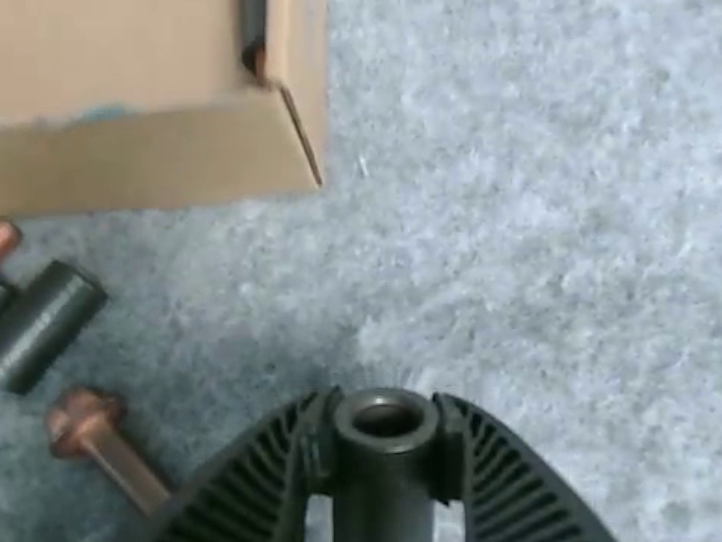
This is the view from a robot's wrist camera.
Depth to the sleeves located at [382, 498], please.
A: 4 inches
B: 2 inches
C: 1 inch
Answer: A: 4 inches
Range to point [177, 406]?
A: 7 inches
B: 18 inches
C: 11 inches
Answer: A: 7 inches
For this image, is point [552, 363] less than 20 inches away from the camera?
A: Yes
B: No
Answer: A: Yes
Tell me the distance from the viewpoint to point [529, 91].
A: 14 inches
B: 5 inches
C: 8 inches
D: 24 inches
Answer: C: 8 inches
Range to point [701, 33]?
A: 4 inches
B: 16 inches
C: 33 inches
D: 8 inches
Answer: D: 8 inches
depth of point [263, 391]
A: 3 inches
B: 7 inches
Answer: B: 7 inches
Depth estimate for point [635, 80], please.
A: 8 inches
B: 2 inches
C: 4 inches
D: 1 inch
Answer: A: 8 inches
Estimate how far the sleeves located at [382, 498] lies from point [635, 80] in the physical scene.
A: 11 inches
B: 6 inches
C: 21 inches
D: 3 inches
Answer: B: 6 inches
